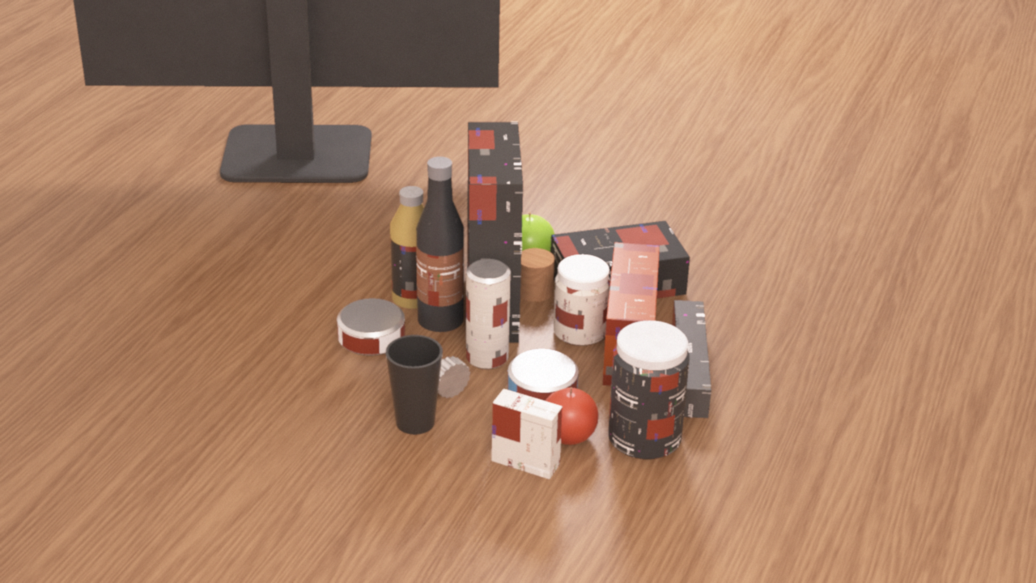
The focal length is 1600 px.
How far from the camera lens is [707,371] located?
1.914 meters

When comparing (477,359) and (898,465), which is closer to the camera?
(898,465)

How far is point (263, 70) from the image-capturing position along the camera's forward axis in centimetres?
234.3

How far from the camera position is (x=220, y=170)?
7.761ft

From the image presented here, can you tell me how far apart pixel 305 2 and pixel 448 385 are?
66.2cm

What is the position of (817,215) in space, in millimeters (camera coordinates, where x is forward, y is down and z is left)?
(2312, -110, -433)

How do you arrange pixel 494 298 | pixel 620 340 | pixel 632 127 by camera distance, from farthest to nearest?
1. pixel 632 127
2. pixel 494 298
3. pixel 620 340

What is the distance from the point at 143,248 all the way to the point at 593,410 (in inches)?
28.67

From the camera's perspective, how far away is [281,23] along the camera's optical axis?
2274mm

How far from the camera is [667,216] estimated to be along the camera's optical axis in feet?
7.547

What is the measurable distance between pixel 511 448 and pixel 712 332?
14.99 inches

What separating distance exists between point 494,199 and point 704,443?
38.2 centimetres

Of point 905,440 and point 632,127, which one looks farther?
point 632,127

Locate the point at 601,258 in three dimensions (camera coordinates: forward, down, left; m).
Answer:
(2.089, -0.043, -0.110)

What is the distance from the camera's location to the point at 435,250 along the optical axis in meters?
1.979

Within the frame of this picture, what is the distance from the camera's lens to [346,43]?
232.3 centimetres

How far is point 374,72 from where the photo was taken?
235.1cm
